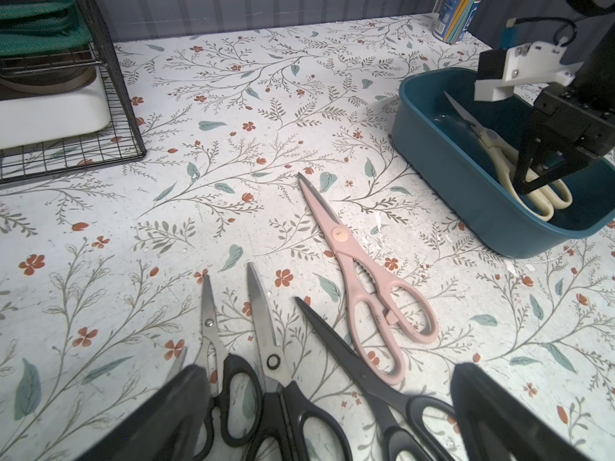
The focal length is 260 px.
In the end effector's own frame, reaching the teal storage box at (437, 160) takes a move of 11.9 centimetres right, 2.5 centimetres up and 21.7 centimetres forward.
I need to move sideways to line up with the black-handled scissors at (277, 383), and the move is 3.5 centimetres left.
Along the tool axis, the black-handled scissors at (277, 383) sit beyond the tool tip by 5.5 centimetres.
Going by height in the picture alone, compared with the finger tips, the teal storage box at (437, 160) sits higher.
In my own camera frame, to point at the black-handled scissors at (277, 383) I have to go down.
